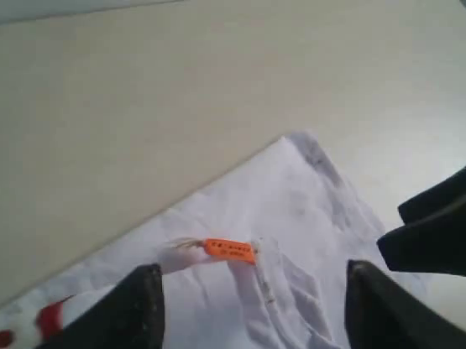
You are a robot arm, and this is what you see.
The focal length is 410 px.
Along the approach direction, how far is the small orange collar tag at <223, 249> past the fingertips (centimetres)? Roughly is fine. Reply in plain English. Counting only the direction the gripper points, the small orange collar tag at <223, 249> is ahead of the jaw tips by 20 centimetres.
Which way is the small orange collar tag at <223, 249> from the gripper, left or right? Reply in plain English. Relative to the end effector, the small orange collar tag at <223, 249> falls on the left.
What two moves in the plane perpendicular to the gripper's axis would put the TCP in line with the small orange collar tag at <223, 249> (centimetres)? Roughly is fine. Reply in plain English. The sideways and vertical offset from the gripper's axis to the small orange collar tag at <223, 249> is 2 centimetres left and 10 centimetres down.
